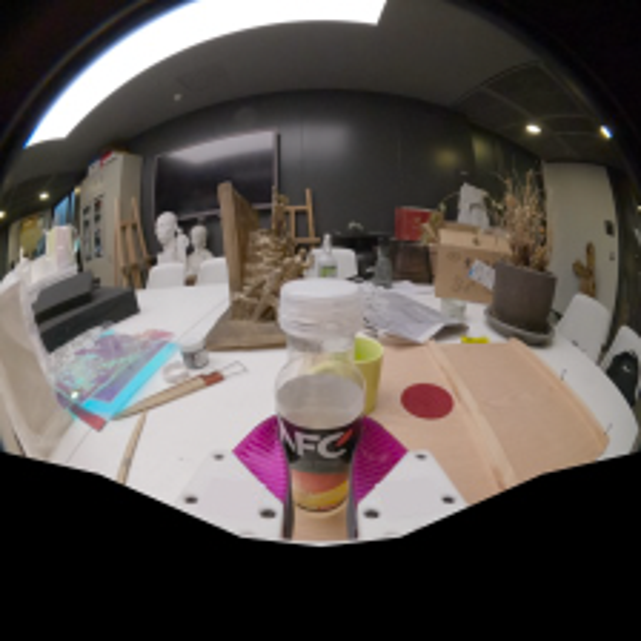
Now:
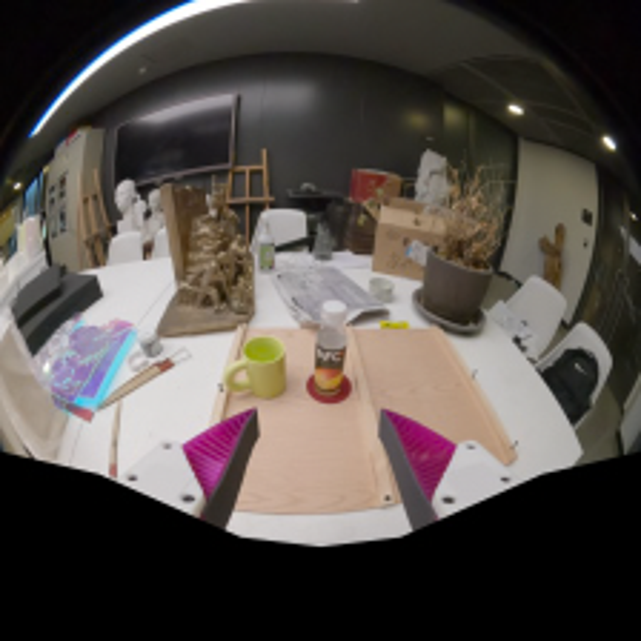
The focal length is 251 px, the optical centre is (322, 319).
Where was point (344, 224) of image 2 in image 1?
[392, 264]
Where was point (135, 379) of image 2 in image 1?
[170, 390]
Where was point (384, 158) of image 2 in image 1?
[424, 197]
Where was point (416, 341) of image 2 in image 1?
[501, 354]
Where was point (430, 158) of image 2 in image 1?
[468, 192]
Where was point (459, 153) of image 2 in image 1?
[491, 185]
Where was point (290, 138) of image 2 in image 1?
[332, 179]
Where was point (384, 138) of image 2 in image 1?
[422, 176]
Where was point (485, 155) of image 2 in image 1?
[514, 185]
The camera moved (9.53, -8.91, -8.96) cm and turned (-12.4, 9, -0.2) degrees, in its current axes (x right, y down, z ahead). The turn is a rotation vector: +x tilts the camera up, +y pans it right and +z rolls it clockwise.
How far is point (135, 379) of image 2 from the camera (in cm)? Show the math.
Match in image 1: (170, 390)
Lens distortion: too large to triangulate
Depth by eye ≈ 43.8 cm
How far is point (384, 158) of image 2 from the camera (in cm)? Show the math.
Match in image 1: (424, 197)
Lens distortion: too large to triangulate
Depth by eye ≈ 217.4 cm
